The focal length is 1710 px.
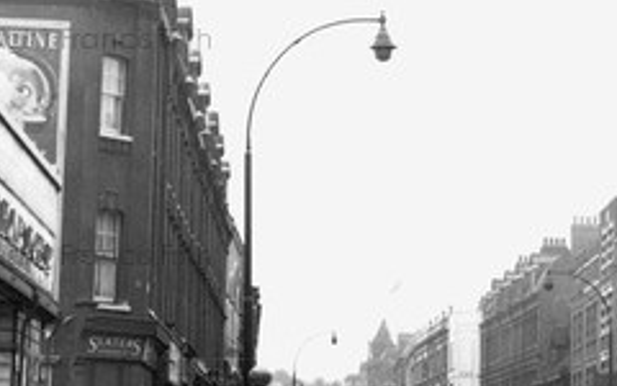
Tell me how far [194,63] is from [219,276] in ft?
71.9

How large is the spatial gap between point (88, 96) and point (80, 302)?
4767 mm

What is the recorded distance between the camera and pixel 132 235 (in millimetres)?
40246

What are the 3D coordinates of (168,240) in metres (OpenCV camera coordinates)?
(-3.97, 1.36, 49.30)

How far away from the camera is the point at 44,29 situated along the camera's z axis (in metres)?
39.8

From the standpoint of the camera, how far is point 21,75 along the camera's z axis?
39.7 metres

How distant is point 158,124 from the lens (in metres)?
43.2

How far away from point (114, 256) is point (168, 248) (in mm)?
9231

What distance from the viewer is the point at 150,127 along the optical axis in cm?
4093

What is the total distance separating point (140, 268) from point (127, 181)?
81.8 inches

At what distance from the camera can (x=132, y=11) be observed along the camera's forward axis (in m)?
40.5

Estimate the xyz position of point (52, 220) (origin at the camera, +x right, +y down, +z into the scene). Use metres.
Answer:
(-3.72, 0.40, 25.48)

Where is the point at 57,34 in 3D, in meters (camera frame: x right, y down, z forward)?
(-5.66, -3.58, 39.78)

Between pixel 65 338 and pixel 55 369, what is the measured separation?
0.72 metres

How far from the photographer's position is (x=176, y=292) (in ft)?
171

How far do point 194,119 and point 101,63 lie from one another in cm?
1598

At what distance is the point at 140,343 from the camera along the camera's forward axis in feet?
130

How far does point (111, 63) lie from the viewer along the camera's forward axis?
40529 millimetres
